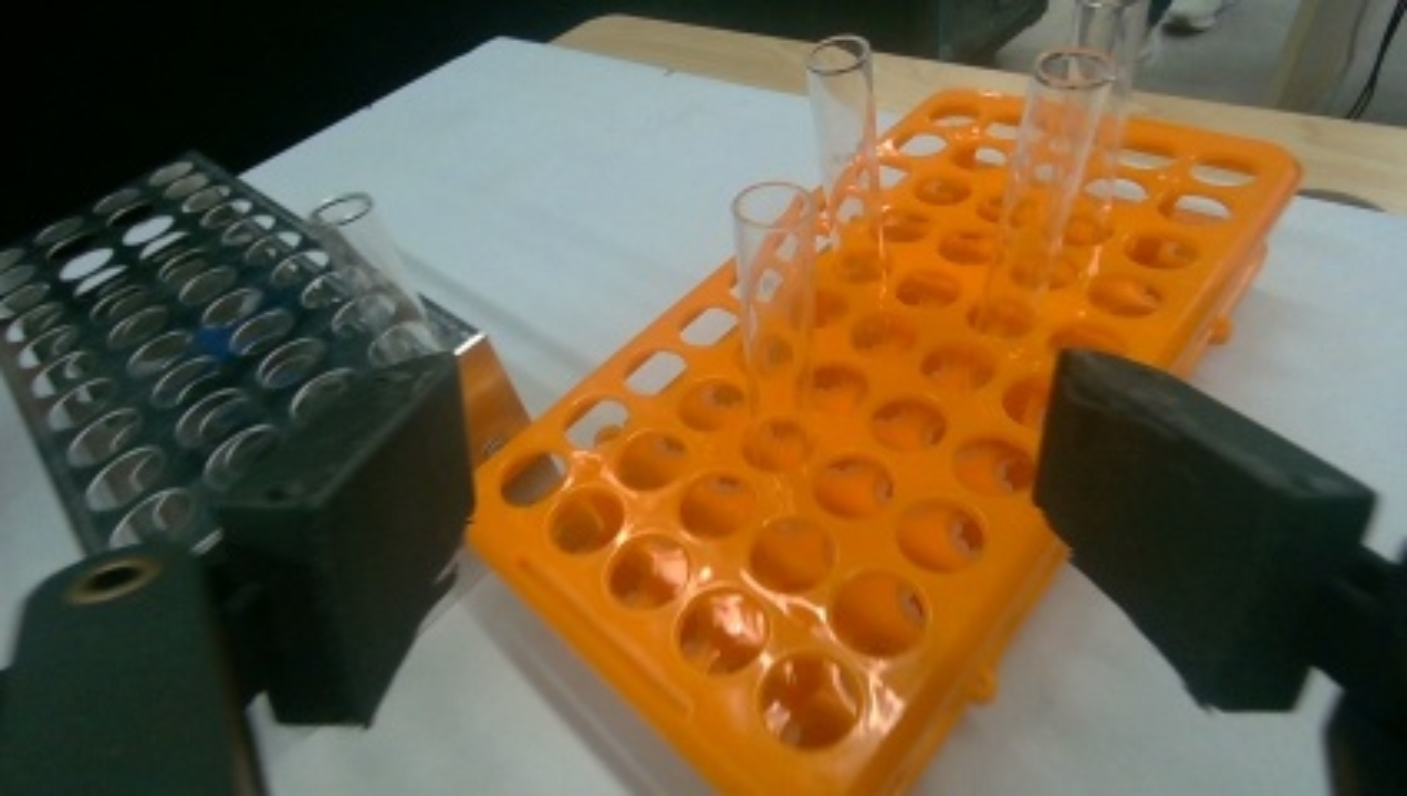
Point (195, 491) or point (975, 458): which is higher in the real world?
point (195, 491)
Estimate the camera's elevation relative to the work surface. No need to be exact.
187 mm
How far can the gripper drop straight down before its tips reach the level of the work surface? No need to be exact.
101 mm
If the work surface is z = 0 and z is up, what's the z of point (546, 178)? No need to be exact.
0 mm
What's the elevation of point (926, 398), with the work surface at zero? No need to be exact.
49 mm
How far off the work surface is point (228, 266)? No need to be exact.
73 mm
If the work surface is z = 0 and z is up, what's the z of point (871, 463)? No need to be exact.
48 mm
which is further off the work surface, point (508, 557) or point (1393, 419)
point (508, 557)
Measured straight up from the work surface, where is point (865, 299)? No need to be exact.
50 mm
